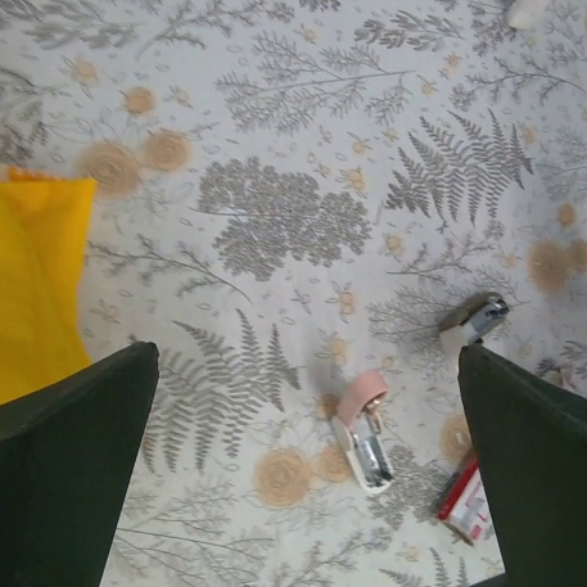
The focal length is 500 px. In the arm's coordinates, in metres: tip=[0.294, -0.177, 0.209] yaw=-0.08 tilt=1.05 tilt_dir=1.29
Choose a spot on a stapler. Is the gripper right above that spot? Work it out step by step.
Stapler: at (362, 424)
Spot straight below the gripper: (209, 355)
Offset right in the picture ≈ 0.099 m
Offset up in the picture ≈ -0.046 m
Picture right, in the arm's axes = (cos(yaw), sin(yaw)) = (cos(-0.08), sin(-0.08)) = (0.997, -0.080)
Picture up, in the arm's axes = (-sin(yaw), cos(yaw)) = (0.080, 0.997)
Move = offset right * picture right + offset up * picture up = 0.099 * (0.997, -0.080) + (-0.046) * (0.080, 0.997) = (0.095, -0.054) m
Target = tip + move = (0.294, -0.177) + (0.095, -0.054) = (0.389, -0.231) m
Length of the move = sqrt(0.095^2 + (-0.054)^2) = 0.109 m
Lined up (within 0.02 m)? 0.109 >= 0.02, so no
